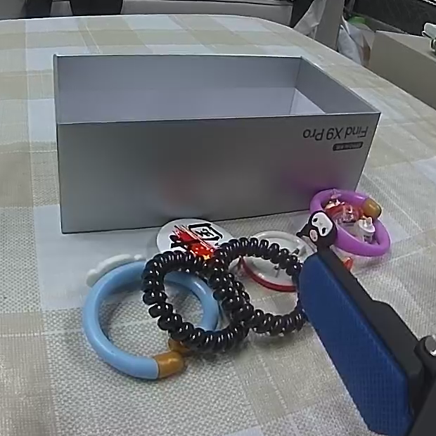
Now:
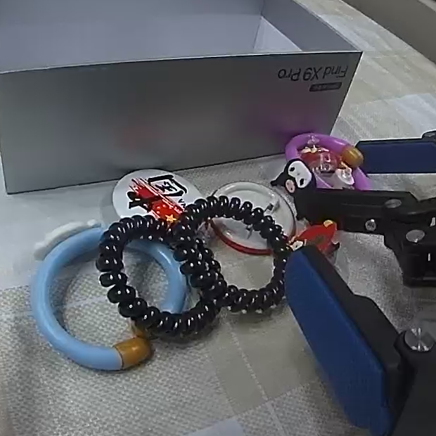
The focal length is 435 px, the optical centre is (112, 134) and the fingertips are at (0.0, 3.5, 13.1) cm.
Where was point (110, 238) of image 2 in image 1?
[153, 265]
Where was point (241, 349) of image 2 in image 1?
[266, 369]
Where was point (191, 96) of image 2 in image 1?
[228, 154]
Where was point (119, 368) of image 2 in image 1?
[156, 378]
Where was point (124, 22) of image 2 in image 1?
[171, 93]
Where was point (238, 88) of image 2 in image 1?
[270, 147]
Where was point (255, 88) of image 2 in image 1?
[284, 146]
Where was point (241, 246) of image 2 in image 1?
[269, 283]
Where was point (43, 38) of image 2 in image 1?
[100, 104]
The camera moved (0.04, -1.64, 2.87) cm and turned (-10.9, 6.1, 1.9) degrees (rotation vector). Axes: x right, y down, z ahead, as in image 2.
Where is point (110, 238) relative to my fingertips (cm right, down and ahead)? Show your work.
Match in image 1: (153, 265)
Lens distortion: small
Without the rotation = (153, 265) rotated by (10.9, -6.1, -1.9) degrees = (109, 178)
Parallax in y = 178 − 238 = -60 px
Pixels from centre = 178 − 134 = 44 px
Depth = (focal length × move down − pixels from centre × move ahead) ÷ parallax = (435 × (-1.64) − 44 × 2.87) ÷ (-60) = (-713.4 − 126.28) ÷ (-60) = -839.68 ÷ (-60) = 14.0 cm
Right of the camera = (x − centre x) × depth ÷ focal length = (110 − 112) × 14.0 ÷ 435 = -0.1 cm
Down from the camera = (y − centre y) × depth ÷ focal length = (238 − 134) × 14.0 ÷ 435 = 3.3 cm
From the fingertips = (right, down, depth) − fingertips = (-0.1, 3.3, 14.0) − (0.0, 3.5, 13.1) = (-0.1, -0.2, 0.9) cm
Would the fingertips close on that exact spot? maybe
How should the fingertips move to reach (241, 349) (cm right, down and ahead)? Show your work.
Match in image 1: (266, 369)
Lens distortion: too large to triangulate
Estimated depth ≈ 13.9 cm
Right of the camera ≈ 4.7 cm
Down from the camera ≈ 7.8 cm
From the fingertips = (right, down, depth) − fingertips = (4.7, 7.8, 13.9) − (0.0, 3.5, 13.1) = (4.7, 4.3, 0.8) cm
Would the fingertips close on that exact spot? no
